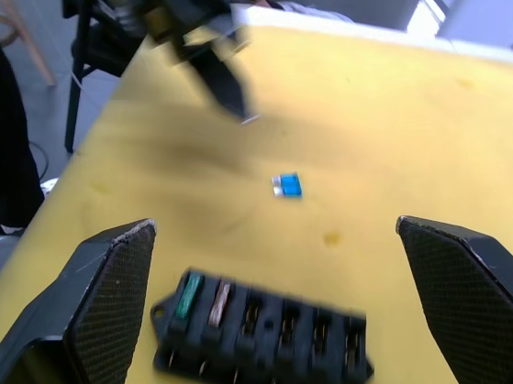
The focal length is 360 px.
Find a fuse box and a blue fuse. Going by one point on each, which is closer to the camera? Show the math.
Fuse box: at (264, 334), depth ≈ 15.4 cm
Blue fuse: at (289, 184), depth ≈ 25.3 cm
Comparison: 15.4 < 25.3
Closer to the camera: fuse box
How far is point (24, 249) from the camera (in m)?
0.20
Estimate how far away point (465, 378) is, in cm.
7.3
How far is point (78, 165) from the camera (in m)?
0.24
